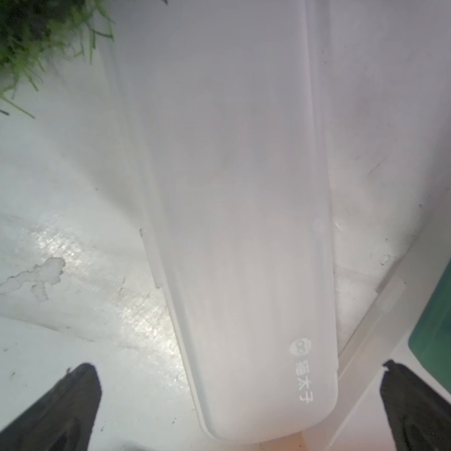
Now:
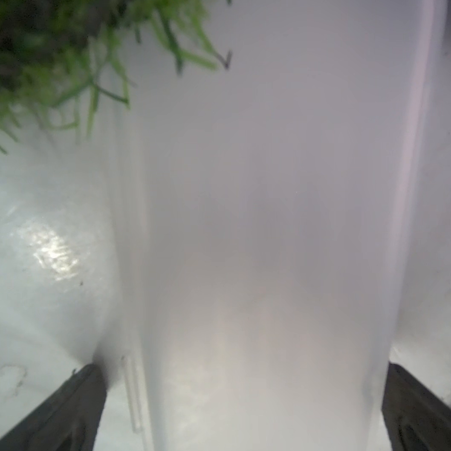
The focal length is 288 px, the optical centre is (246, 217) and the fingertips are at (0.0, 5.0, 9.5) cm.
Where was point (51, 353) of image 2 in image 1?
[82, 245]
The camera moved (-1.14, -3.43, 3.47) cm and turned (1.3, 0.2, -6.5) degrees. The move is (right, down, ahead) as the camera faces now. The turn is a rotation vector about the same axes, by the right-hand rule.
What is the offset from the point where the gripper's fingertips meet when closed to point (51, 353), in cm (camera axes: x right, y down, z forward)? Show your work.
Same point in image 1: (82, 245)
Lens distortion: small
Without the rotation = (82, 245) rotated by (-1.3, -0.2, 6.5) degrees = (78, 233)
Disparity in y = 233 - 353 = -120 px
Pixels from centre = 233 - 217 = 16 px
Depth = (focal length · move down - pixels from centre · move ahead) / disparity = (288 · (-3.43) - 16 · 3.47) / (-120) = (-987.84 - 55.52) / (-120) = -1043.36 / (-120) = 8.7 cm
Right of the camera ≈ -5.9 cm
Down from the camera ≈ 3.8 cm
From the fingertips = (right, down, depth) - fingertips = (-5.9, 3.8, 8.7) - (0.0, 5.0, 9.5) = (-5.9, -1.2, -0.8) cm
Would closing now pinch that exact spot? no
